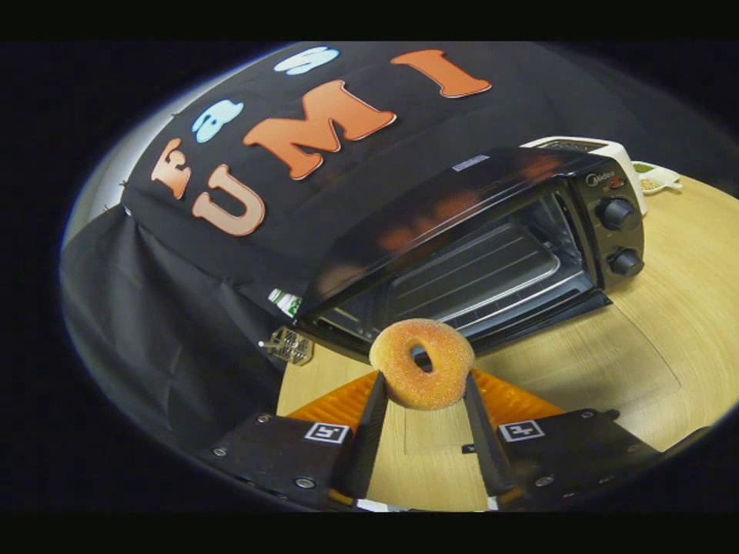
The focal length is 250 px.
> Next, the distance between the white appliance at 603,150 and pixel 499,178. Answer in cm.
about 21.0 cm
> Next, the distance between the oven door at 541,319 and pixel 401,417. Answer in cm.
about 24.1 cm
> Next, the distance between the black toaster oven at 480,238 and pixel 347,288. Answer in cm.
about 24.2 cm
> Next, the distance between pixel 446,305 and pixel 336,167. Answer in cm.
about 61.7 cm
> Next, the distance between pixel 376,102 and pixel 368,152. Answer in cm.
about 18.2 cm
